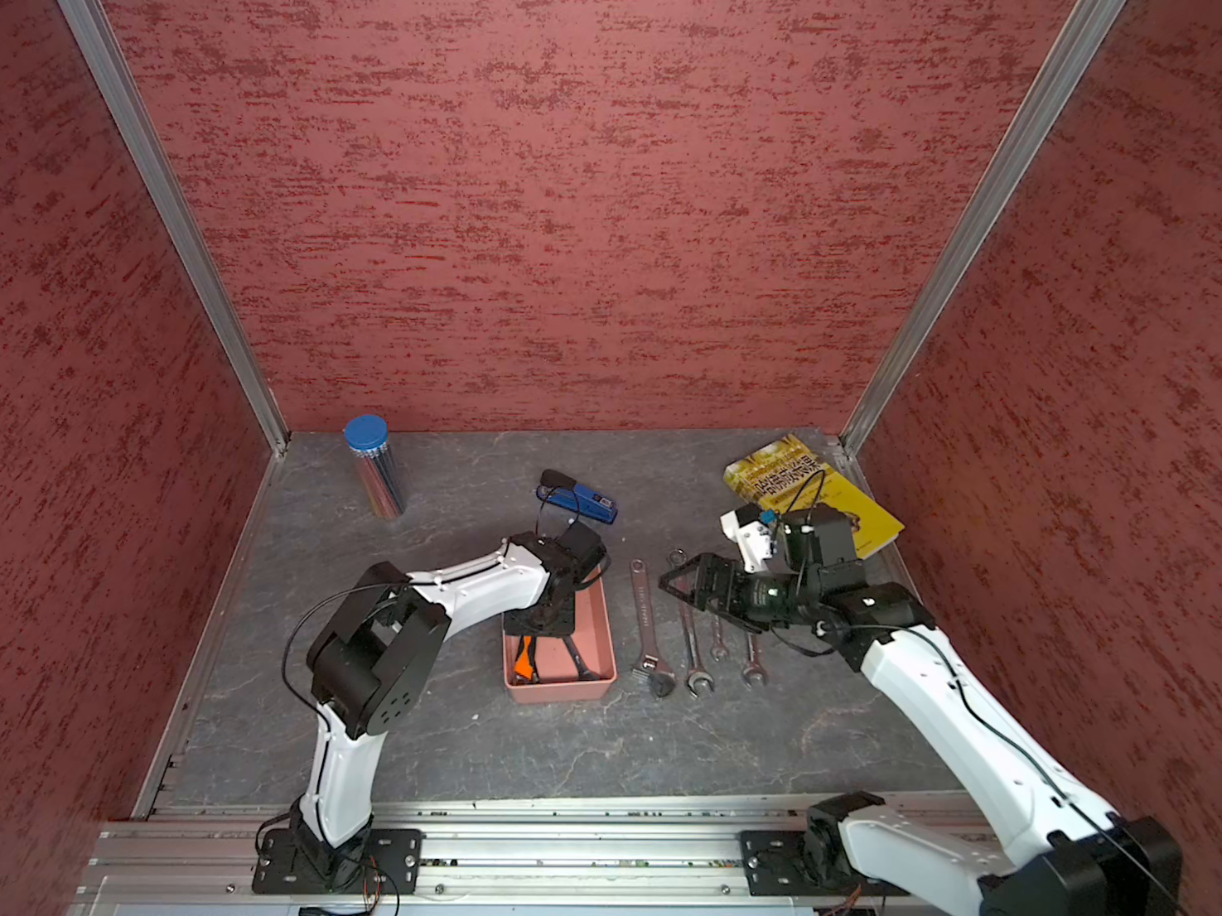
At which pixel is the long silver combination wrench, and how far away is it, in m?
(651, 658), 0.927 m
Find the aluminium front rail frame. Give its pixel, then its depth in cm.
(602, 900), 73.5 cm
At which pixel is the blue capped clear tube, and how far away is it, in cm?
(366, 436), 95.4 cm
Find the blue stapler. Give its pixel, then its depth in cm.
(552, 485), 112.4 cm
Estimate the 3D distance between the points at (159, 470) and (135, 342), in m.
0.183
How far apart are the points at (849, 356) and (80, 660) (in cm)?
129.2
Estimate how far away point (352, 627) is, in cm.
53.4
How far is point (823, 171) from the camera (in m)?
0.865
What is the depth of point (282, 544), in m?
1.066
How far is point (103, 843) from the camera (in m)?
0.777
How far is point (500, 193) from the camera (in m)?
0.882
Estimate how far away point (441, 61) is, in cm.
75.6
